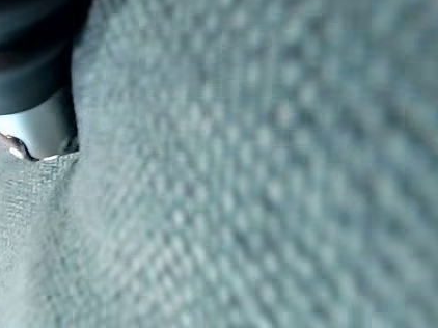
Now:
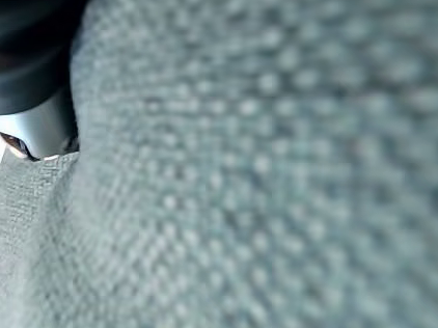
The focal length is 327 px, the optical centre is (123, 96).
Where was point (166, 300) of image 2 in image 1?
moved
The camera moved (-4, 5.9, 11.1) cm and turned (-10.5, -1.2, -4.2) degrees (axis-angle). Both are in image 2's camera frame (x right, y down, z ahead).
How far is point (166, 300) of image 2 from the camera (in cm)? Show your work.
In image 1: it moved, so can't triangulate
Estimated depth: about 6.0 cm
